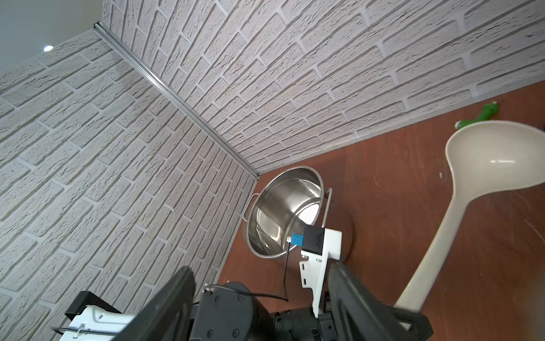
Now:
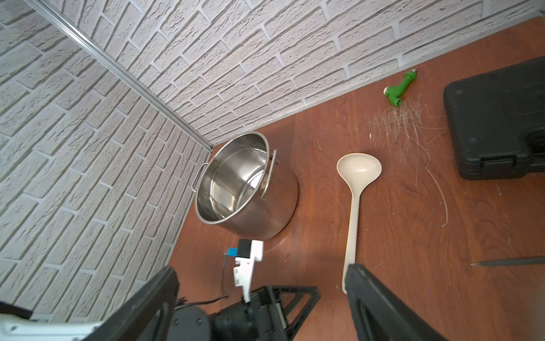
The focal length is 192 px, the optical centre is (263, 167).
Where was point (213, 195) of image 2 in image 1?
[260, 223]
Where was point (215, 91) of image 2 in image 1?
[265, 124]
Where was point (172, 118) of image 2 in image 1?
[224, 148]
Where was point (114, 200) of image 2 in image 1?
[174, 221]
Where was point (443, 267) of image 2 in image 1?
out of view
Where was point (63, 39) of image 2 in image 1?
[149, 87]
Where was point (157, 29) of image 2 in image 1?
[221, 75]
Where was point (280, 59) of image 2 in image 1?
[332, 95]
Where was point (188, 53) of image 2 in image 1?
[245, 93]
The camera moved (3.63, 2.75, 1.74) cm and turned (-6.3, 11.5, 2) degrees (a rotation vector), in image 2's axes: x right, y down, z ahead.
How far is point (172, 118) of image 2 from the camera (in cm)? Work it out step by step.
Match in image 1: (224, 148)
Lens distortion: small
Corrected for the turn = (224, 148) rotated by (6.3, -11.5, -2) degrees = (179, 127)
Parallax in y = 127 − 118 = 9 px, too small to triangulate
Estimated depth ≈ 96.4 cm
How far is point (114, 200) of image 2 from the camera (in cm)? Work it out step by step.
Match in image 1: (174, 221)
Lens distortion: small
Corrected for the turn = (174, 221) rotated by (6.3, -11.5, -2) degrees = (127, 208)
Parallax in x = 127 − 114 = 13 px
Pixels from centre = 127 − 263 = -136 px
Depth = (focal length × move right − pixels from centre × move ahead) ÷ parallax = (192 × 3.63 − (-136) × 1.74) ÷ 13 = (696.96 − (-236.64)) ÷ 13 = 933.6 ÷ 13 = 71.8 cm
